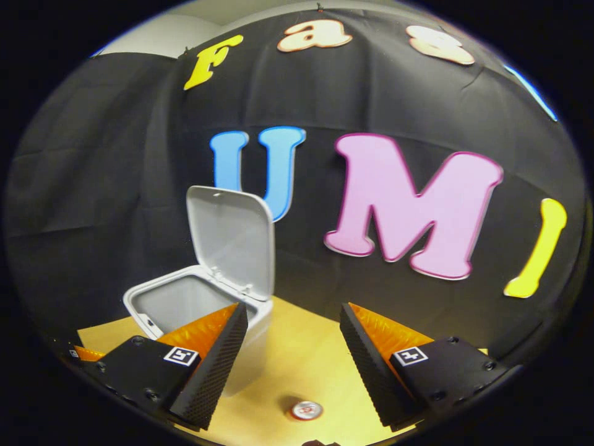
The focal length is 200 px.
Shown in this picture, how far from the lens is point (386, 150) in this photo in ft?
1.07

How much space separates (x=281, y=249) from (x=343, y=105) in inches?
17.07

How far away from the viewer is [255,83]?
39.6cm

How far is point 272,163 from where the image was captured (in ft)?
1.48

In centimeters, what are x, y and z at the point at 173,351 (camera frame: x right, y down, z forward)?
(-5.5, 6.6, 5.7)

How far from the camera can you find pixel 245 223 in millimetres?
260

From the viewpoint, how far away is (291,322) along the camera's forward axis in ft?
1.87

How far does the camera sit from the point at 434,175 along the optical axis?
0.29m

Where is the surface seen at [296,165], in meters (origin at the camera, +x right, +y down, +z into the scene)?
(-0.001, -0.146, 0.429)

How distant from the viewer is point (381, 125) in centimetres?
31.5

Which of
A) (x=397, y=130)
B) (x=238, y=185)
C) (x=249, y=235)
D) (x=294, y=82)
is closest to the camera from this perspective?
(x=249, y=235)

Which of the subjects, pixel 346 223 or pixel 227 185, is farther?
pixel 227 185

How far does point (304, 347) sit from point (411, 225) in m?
0.47

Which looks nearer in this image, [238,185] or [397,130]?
[397,130]

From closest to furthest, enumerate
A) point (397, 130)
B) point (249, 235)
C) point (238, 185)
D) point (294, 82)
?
point (249, 235)
point (397, 130)
point (294, 82)
point (238, 185)

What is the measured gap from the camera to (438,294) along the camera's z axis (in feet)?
1.13

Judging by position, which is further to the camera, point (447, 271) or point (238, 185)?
point (238, 185)

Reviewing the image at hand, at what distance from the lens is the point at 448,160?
0.27 metres

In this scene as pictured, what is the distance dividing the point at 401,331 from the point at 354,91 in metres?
0.45

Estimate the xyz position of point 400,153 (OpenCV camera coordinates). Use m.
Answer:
(0.195, -0.150, 0.315)

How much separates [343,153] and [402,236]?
22.4 centimetres

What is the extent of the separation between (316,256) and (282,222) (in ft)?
0.43

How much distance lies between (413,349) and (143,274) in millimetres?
1018
